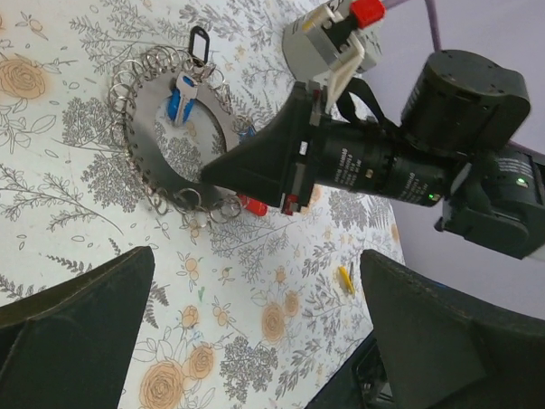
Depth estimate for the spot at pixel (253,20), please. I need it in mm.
471
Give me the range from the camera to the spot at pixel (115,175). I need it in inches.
10.5
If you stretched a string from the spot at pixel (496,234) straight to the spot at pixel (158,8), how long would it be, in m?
0.354
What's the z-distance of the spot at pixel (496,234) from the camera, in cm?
27.0
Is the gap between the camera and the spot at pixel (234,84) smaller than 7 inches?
No.
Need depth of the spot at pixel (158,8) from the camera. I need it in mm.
336
